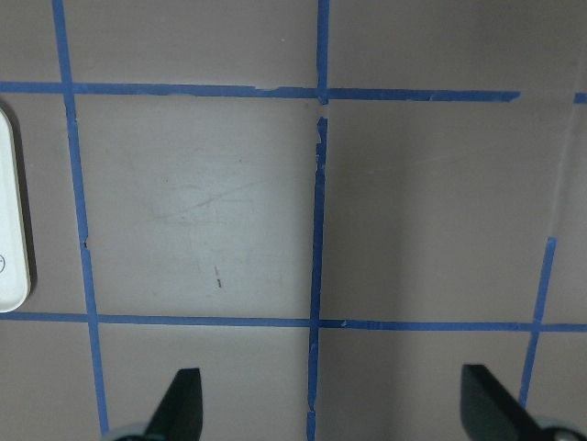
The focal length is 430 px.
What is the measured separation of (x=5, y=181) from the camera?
1.380 ft

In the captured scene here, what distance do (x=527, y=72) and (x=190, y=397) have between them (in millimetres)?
408

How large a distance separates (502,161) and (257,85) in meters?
0.247

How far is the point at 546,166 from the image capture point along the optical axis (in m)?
0.416

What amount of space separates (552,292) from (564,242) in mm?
56

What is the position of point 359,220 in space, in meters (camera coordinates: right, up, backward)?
(0.064, 0.002, -0.431)

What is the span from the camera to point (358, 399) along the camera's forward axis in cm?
48.7

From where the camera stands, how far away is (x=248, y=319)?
1.513ft

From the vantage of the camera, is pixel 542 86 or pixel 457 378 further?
pixel 457 378

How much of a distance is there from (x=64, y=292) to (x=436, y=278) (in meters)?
0.395

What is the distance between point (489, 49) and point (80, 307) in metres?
0.485

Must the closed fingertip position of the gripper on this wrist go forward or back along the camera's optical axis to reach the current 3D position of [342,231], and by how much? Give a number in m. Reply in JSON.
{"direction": "forward", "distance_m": 0.275}

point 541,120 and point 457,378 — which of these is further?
point 457,378

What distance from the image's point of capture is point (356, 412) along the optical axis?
49.2 cm

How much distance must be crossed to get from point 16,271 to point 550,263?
56.0 centimetres

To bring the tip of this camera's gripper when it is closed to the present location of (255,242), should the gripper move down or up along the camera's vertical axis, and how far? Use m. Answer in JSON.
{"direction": "up", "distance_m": 0.037}

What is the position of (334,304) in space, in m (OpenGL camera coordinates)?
(0.041, -0.088, -0.456)

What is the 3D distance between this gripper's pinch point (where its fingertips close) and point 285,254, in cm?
28.4

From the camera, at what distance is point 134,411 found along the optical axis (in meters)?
0.493

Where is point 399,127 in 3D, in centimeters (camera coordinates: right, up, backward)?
(9.9, 9.1, -40.7)

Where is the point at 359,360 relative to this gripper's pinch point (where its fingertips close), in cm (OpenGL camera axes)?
(5.8, -9.7, -31.4)

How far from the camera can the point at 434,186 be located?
1.384 feet

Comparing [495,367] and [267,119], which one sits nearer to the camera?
[267,119]

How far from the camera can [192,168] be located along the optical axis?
41.9cm

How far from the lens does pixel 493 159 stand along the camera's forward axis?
0.414m
